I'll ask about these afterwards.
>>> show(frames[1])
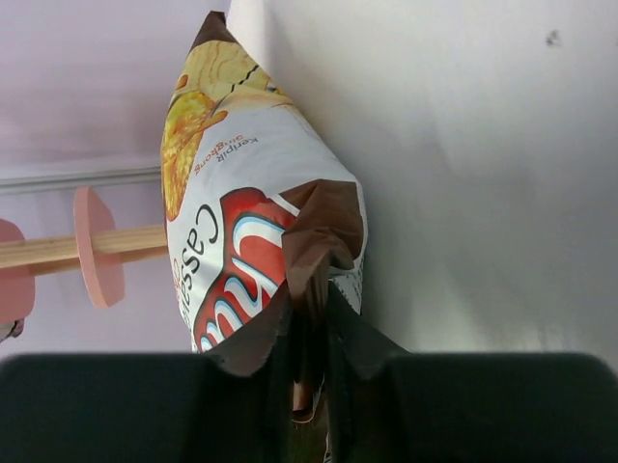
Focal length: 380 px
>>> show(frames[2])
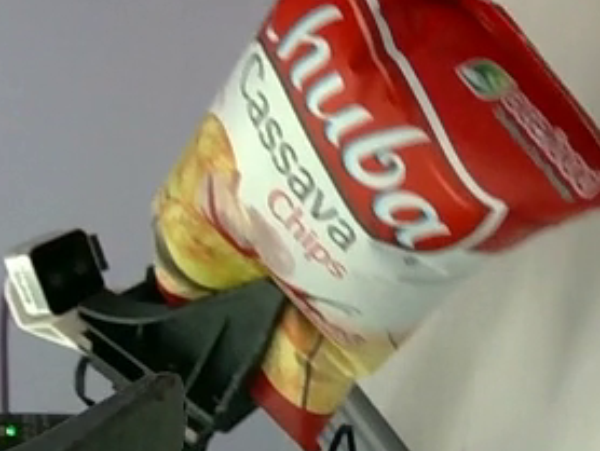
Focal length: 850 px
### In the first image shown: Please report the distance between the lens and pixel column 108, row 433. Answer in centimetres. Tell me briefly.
2.9cm or so.

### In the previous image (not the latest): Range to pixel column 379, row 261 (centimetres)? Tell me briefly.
Estimated at 19.0cm.

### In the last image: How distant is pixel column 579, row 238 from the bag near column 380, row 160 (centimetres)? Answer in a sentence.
That's roughly 27.4cm.

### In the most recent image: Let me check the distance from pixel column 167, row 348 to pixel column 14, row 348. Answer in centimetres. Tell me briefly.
Somewhere around 44.3cm.

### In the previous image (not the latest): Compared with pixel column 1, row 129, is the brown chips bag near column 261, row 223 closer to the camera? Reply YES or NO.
YES

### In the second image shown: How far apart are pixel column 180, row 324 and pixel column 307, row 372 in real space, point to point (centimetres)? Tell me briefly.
Close to 7.3cm.

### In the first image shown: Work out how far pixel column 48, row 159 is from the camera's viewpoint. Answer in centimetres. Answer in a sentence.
It's roughly 74.0cm from the lens.

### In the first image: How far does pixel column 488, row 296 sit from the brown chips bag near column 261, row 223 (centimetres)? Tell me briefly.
roughly 8.9cm

